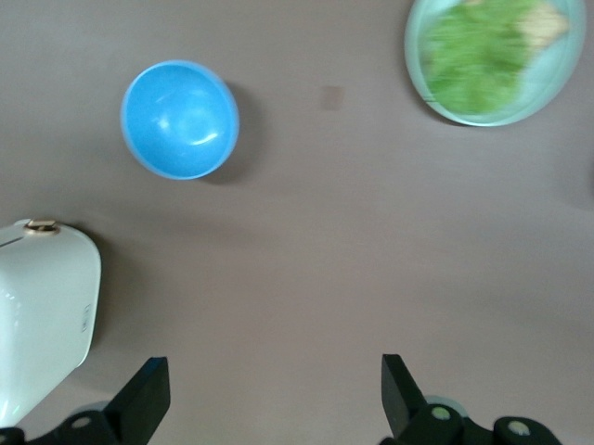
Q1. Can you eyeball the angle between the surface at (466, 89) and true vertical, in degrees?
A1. 83

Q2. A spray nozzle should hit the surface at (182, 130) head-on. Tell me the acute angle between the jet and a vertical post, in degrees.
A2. 5

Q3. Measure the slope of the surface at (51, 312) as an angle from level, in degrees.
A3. 89

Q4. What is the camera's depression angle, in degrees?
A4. 76

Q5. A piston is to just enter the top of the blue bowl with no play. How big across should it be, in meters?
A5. 0.124

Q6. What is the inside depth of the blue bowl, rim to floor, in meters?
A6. 0.048

